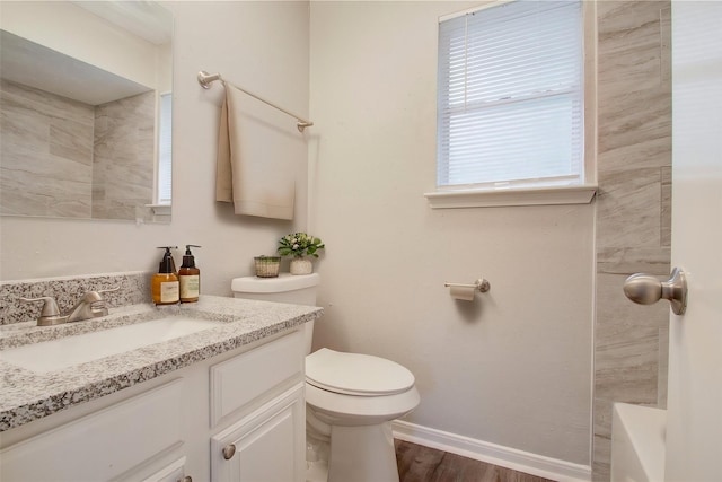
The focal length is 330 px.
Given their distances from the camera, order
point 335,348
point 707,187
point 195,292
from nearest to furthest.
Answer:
point 707,187 < point 195,292 < point 335,348

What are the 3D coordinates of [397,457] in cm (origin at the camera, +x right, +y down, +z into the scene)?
(16, 97, 146)

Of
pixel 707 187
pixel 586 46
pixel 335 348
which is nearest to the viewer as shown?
pixel 707 187

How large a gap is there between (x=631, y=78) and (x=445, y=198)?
0.79m

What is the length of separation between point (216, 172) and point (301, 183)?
1.81 ft

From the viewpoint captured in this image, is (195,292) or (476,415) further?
(476,415)

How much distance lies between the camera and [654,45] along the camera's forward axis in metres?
1.18

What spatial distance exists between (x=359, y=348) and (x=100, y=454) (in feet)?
4.31

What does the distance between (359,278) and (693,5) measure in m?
1.45

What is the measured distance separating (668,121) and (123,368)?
1.70m

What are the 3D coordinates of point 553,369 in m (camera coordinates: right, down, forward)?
(0.78, 0.52, 1.33)

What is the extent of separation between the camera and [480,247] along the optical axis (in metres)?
1.45

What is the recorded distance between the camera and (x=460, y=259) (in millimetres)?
1485

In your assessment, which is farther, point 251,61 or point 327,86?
point 327,86

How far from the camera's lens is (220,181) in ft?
4.30

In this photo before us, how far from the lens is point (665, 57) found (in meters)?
1.16

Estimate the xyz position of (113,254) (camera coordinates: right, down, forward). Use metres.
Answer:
(-0.73, 0.04, 0.97)

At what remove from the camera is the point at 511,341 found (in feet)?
4.58

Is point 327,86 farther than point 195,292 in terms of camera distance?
Yes

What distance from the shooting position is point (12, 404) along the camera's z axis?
385mm

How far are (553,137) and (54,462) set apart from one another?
1711 millimetres

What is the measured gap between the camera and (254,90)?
1494mm

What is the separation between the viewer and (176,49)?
1.15 m
